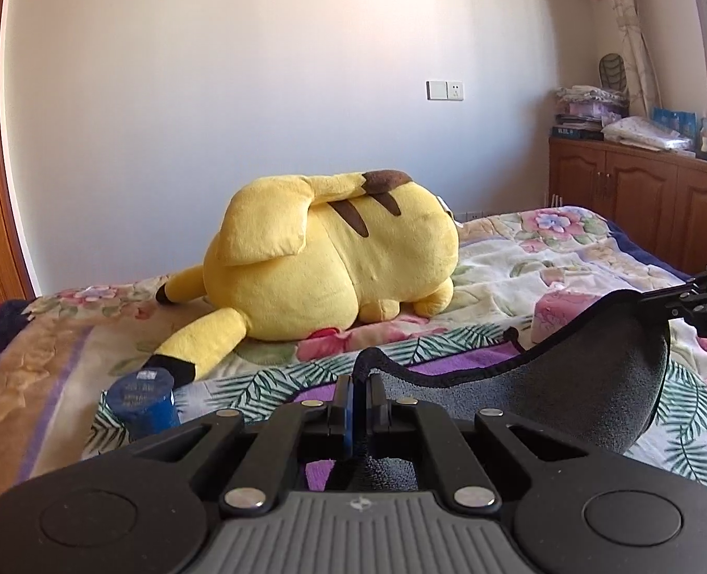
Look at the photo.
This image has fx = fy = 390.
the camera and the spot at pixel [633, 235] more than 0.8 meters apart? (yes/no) Yes
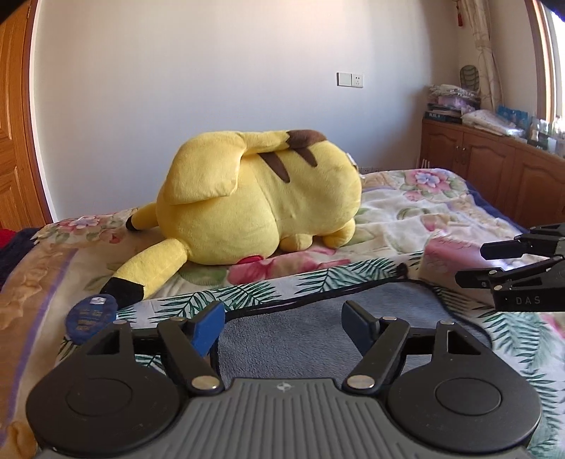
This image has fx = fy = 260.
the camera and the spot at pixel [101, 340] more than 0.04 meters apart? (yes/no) Yes
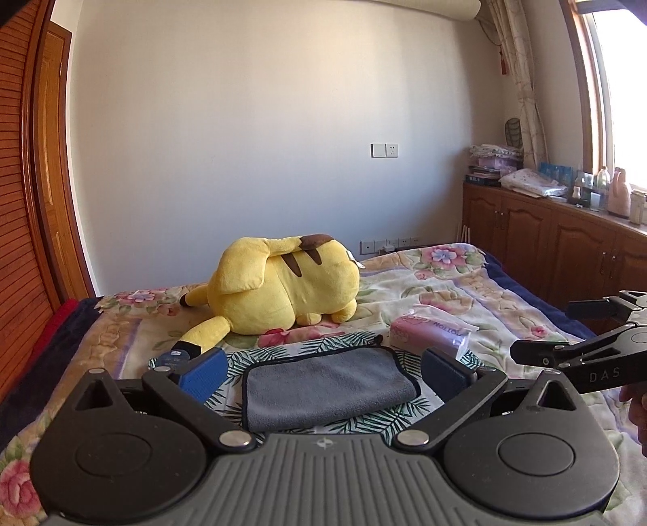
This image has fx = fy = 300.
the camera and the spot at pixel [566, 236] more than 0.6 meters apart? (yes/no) Yes
